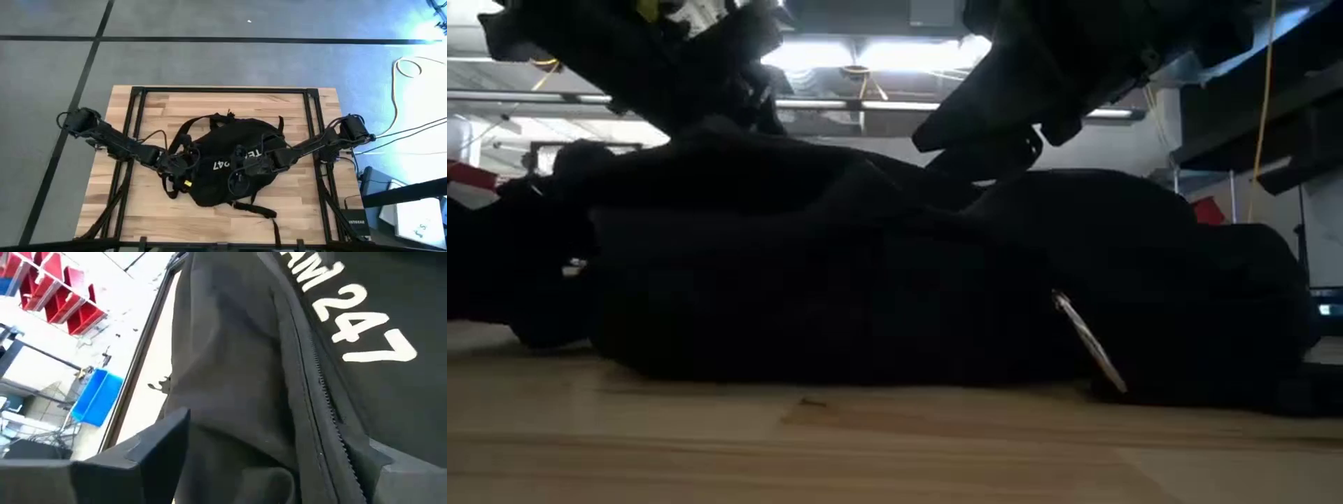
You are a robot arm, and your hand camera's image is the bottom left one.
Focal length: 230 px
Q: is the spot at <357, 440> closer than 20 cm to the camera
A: Yes
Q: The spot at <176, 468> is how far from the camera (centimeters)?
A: 8.6 cm
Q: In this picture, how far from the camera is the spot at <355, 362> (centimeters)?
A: 14.4 cm
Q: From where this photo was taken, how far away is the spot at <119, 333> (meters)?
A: 3.311 m
